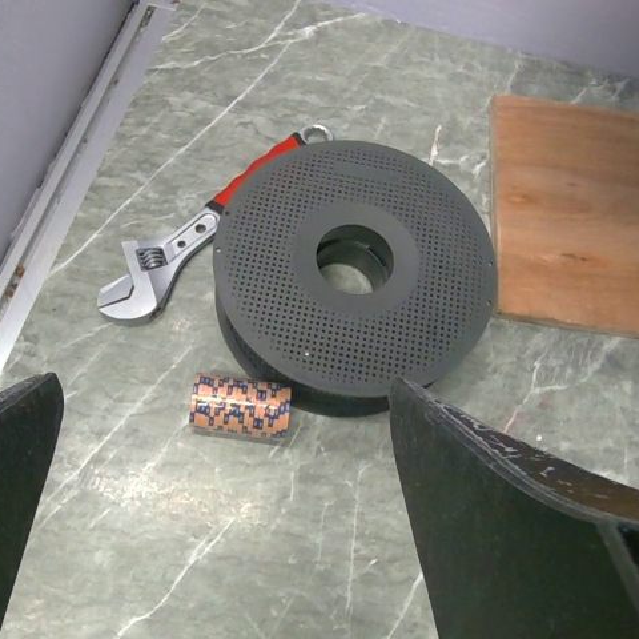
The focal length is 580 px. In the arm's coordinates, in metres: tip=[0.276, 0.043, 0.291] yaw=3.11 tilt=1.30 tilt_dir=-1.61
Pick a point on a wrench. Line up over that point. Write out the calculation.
Wrench: at (136, 296)
Going straight down, the gripper lands at: (219, 507)
Offset right in the picture ≈ -0.069 m
Offset up in the picture ≈ 0.153 m
Picture right, in the arm's axes = (cos(yaw), sin(yaw)) = (cos(3.11), sin(3.11)) = (-1.000, 0.032)
Picture up, in the arm's axes = (-sin(yaw), cos(yaw)) = (-0.032, -1.000)
Move = offset right · picture right + offset up · picture up = -0.069 · (-1.000, 0.032) + 0.153 · (-0.032, -1.000) = (0.064, -0.155) m
New position = tip + move = (0.276, 0.043) + (0.064, -0.155) = (0.340, -0.112) m
Distance to move = √(0.064² + (-0.155)²) = 0.168 m
Lined up already (within 0.02 m)? 0.168 ≥ 0.02, so no
